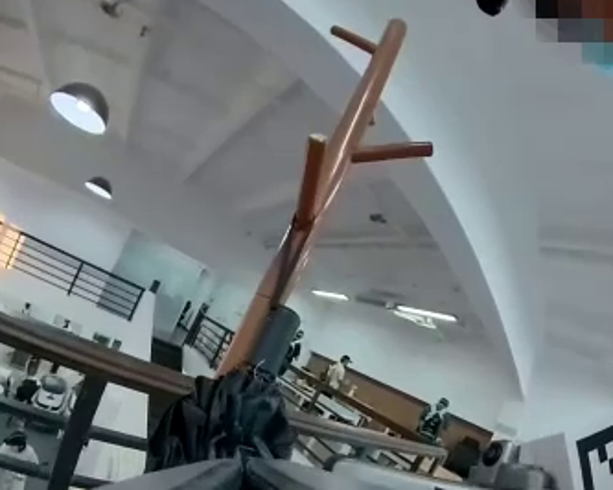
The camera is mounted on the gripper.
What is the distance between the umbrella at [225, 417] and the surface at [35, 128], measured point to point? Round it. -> ~5.9 m
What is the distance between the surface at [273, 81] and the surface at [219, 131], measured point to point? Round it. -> ~1.4 m
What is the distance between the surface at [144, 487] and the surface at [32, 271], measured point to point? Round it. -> ~6.6 m
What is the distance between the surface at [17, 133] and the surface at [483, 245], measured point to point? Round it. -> ~6.4 m
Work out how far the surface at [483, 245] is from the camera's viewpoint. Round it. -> ~1.8 m
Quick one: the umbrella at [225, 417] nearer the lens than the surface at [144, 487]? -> no
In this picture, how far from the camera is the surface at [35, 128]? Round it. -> ~3.4 m
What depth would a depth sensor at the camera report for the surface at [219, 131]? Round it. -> ~4.1 m
